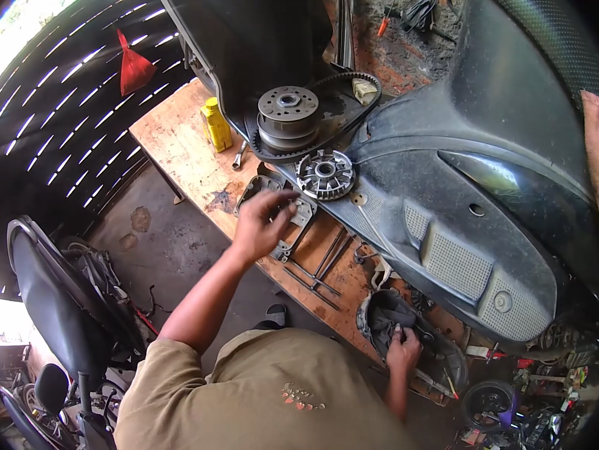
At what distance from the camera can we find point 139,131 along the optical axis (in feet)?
2.215

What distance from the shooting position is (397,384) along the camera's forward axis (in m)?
0.380

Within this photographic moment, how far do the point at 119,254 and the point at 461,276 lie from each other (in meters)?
1.728

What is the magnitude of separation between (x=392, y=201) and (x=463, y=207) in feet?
0.406

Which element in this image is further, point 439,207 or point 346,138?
point 346,138

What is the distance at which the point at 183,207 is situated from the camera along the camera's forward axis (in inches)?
53.32

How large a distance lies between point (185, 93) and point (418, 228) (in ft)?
3.182

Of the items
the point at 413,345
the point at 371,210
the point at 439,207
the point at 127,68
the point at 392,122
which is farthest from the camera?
the point at 127,68

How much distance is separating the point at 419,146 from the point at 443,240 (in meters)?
0.131

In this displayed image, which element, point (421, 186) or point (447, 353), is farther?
point (447, 353)

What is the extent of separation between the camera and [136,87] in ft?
2.807

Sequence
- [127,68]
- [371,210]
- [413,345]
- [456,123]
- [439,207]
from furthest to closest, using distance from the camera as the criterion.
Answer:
[127,68] → [413,345] → [371,210] → [439,207] → [456,123]

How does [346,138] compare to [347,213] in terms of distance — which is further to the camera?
[346,138]

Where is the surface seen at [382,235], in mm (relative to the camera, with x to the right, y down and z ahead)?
(124, 15, 327)

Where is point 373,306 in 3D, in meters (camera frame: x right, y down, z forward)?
(0.187, 0.204, 0.539)

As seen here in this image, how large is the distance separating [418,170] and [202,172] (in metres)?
0.613

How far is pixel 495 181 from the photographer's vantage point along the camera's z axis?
17.1 cm

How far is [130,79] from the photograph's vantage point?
0.749 meters

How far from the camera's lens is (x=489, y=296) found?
0.212m

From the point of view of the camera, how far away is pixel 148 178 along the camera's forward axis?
1.358 metres

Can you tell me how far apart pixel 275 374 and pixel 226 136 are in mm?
632

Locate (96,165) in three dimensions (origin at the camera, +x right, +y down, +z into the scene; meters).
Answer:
(-1.322, -0.397, 1.037)

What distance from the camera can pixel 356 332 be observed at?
589 mm
